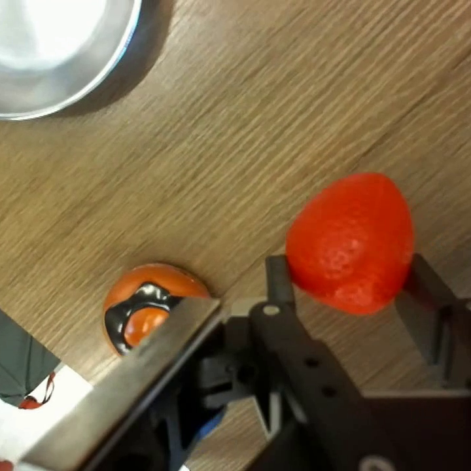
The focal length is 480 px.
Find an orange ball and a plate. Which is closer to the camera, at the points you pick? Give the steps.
Orange ball: at (354, 238), depth ≈ 15.2 cm
Plate: at (15, 52), depth ≈ 23.5 cm
Comparison: 15.2 < 23.5
Closer to the camera: orange ball
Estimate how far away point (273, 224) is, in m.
0.256
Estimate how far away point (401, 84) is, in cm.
22.8
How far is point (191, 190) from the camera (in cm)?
25.3
